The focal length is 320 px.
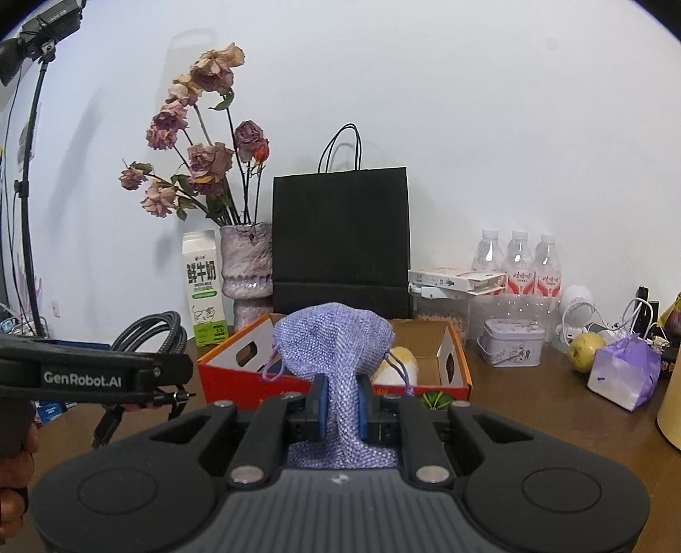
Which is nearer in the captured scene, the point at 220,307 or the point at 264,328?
the point at 264,328

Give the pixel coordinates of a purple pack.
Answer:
(626,374)

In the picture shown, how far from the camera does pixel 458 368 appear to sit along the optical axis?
1.191 feet

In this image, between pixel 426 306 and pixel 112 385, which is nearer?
pixel 112 385

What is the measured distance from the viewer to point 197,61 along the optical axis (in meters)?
0.316

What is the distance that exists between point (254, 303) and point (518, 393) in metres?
0.502

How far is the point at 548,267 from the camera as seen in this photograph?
50.7 centimetres

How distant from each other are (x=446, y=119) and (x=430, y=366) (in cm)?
47.7

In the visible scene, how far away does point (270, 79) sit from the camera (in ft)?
1.935

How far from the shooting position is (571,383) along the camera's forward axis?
39.8 centimetres

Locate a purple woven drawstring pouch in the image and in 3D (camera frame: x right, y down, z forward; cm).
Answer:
(332, 335), at (-0.5, 1.4, 16.0)

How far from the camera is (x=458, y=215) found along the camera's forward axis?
22.57 inches

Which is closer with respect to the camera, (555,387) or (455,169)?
(555,387)

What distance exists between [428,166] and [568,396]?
48.3 cm

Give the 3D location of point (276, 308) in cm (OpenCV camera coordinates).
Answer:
(-12.6, 0.1, 59.8)

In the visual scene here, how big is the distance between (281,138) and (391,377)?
0.558m

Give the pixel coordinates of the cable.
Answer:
[149,331]

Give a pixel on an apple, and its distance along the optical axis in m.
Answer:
(586, 344), 0.401 m

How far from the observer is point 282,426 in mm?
80

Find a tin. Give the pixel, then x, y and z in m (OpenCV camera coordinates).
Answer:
[512,346], at (0.283, 0.065, 0.470)

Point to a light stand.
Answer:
[26,170]

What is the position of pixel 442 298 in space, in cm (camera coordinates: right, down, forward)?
(17.2, -1.5, 52.0)

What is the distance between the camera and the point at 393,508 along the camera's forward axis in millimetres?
47
